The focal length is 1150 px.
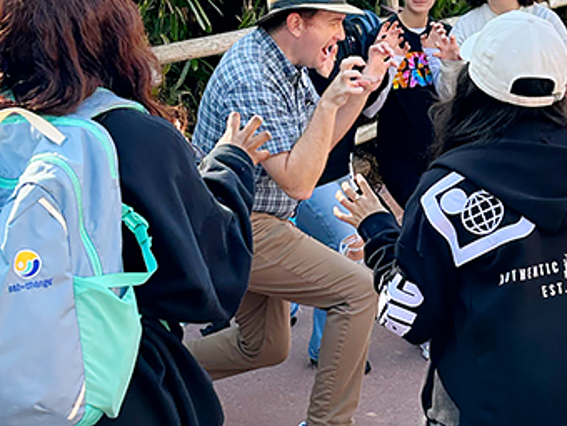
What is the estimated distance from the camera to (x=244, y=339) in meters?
4.29

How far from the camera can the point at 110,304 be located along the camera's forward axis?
2.16m

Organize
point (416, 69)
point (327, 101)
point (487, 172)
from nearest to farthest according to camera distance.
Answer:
point (487, 172), point (327, 101), point (416, 69)

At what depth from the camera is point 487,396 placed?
8.19ft

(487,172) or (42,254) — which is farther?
(487,172)

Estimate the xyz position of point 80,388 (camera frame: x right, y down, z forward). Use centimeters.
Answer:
(-36, 32, 212)

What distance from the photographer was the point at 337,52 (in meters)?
4.90

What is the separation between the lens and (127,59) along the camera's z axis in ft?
7.80

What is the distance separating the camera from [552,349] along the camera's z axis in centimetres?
246

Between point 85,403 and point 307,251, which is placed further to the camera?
point 307,251

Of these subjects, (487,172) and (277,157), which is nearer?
(487,172)

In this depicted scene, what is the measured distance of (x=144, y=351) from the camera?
2372mm

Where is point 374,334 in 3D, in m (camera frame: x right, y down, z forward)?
(0.46, 0.61, 5.76)

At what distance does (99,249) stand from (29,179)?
18cm

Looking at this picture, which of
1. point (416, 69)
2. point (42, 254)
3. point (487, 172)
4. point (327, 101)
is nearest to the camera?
point (42, 254)

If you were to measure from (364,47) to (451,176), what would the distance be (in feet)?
9.35

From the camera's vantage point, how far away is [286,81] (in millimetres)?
4131

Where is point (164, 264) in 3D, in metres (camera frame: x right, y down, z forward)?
(-0.23, 0.10, 2.32)

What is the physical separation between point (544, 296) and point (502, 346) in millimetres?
143

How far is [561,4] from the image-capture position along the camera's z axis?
959 centimetres

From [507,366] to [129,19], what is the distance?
3.54 ft

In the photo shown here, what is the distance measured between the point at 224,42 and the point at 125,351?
13.3ft

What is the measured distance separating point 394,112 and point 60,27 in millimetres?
3364
